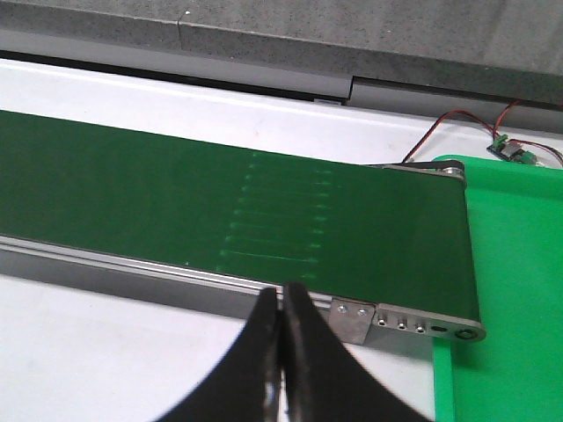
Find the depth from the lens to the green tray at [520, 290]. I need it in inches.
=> Its depth is about 16.2 in.
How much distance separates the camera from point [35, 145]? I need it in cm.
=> The camera is 42.5 cm from point [35, 145].
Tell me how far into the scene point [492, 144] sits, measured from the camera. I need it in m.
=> That's 0.547 m.
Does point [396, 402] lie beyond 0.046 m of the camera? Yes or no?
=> Yes.
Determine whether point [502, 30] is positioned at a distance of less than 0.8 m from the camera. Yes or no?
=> Yes.
